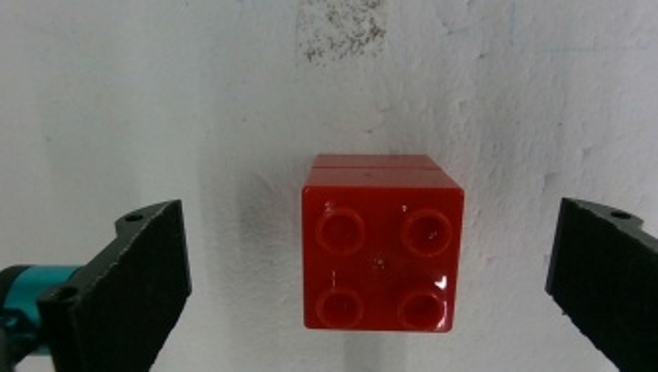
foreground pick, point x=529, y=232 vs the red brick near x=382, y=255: The red brick near x=382, y=255.
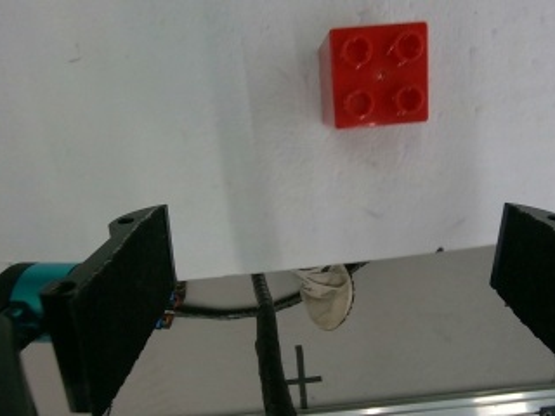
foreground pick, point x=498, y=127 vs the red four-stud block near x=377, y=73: The red four-stud block near x=377, y=73.
